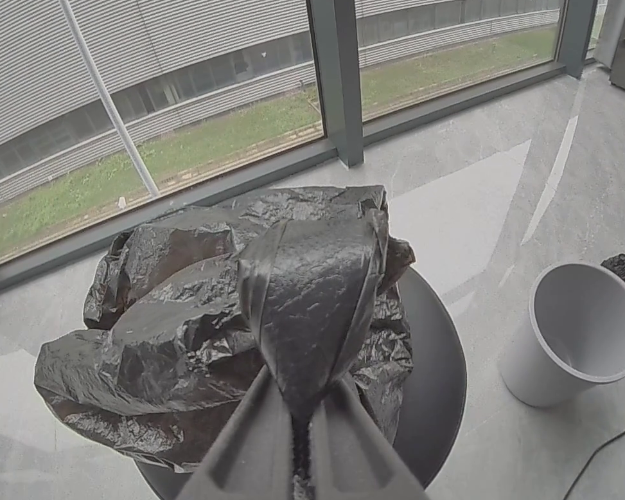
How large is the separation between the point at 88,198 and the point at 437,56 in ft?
4.354

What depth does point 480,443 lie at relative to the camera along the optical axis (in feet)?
1.915

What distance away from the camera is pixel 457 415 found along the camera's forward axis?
0.834ft

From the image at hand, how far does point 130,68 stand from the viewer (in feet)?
2.306

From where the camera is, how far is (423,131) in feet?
3.930

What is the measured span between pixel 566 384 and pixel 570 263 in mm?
214

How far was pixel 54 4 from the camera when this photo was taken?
508 mm

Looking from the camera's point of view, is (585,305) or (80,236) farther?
(80,236)

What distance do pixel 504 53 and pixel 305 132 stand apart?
103.1 cm

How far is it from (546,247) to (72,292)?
53.89 inches

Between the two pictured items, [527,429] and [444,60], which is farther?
[444,60]

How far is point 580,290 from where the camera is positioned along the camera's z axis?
0.556m

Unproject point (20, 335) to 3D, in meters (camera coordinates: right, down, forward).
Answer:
(-0.850, 0.289, 0.785)

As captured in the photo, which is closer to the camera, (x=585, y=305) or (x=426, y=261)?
(x=585, y=305)

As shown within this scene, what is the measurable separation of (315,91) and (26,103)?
848 mm

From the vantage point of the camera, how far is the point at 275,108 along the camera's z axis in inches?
38.22

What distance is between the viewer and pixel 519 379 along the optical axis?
0.577 m

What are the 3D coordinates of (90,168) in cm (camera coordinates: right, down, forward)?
(-65.0, -21.8, 83.8)

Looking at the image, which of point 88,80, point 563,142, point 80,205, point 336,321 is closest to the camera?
point 336,321

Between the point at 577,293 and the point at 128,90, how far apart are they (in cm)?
114.1

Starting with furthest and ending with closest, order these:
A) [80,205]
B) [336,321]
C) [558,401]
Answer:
[80,205] > [558,401] > [336,321]

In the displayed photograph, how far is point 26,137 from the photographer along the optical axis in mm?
686

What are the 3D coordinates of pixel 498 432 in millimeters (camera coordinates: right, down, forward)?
(363, 371, 588)
